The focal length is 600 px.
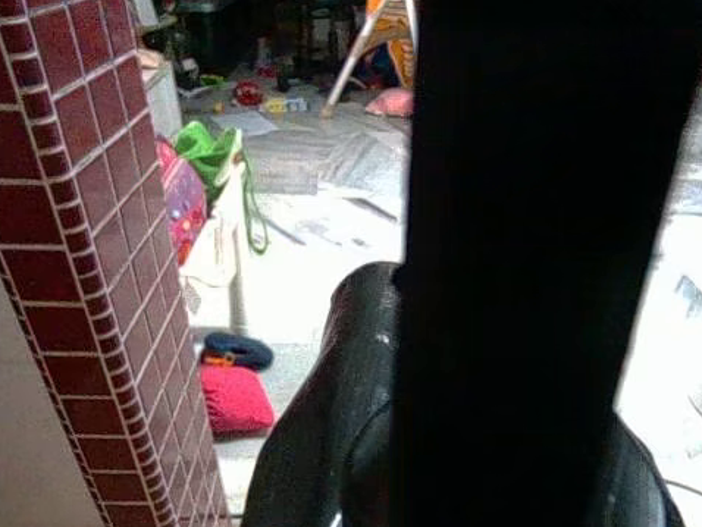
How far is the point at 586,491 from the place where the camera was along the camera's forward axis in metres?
0.05

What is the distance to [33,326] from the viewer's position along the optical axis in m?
0.49

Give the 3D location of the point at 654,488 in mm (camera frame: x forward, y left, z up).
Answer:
(60, -32, -24)

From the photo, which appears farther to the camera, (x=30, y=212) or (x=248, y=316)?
(x=248, y=316)

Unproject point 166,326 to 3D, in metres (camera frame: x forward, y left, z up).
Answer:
(0.618, 0.186, -0.064)

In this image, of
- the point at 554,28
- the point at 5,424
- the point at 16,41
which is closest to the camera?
the point at 554,28

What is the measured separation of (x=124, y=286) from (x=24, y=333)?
0.278 ft

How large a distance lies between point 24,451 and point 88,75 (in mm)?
366

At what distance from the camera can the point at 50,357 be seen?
505 mm

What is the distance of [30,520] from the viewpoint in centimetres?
65.6

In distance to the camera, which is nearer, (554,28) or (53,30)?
(554,28)

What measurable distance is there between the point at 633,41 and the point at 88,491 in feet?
2.23

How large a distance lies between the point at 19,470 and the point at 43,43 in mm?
426

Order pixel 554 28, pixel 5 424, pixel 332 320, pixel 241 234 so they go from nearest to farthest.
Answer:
pixel 554 28 < pixel 332 320 < pixel 5 424 < pixel 241 234

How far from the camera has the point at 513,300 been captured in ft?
0.17

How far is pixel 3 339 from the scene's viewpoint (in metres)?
0.51

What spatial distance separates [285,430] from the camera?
0.239 ft

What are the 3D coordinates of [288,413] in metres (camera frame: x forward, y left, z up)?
(0.076, 0.008, -0.019)

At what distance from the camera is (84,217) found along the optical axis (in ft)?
1.47

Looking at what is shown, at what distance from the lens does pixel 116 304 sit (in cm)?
50.0

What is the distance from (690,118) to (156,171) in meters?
0.58

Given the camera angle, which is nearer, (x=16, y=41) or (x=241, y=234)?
(x=16, y=41)

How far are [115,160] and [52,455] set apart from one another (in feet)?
0.98
